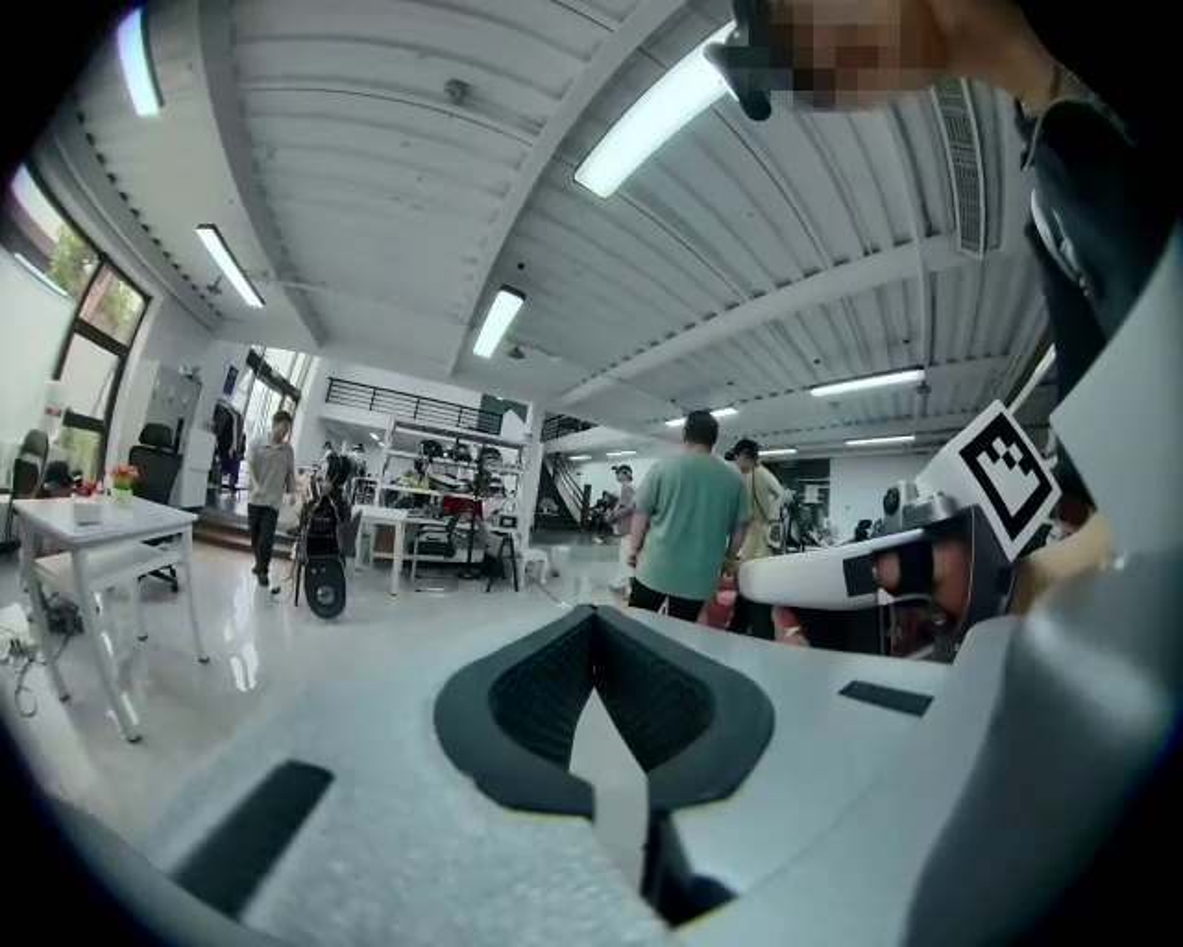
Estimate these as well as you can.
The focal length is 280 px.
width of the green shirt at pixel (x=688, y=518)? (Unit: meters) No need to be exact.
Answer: 0.51 m.
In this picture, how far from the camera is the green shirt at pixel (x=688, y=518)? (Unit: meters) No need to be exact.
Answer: 1.34 m.
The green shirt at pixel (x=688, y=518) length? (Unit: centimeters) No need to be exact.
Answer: 76 cm.
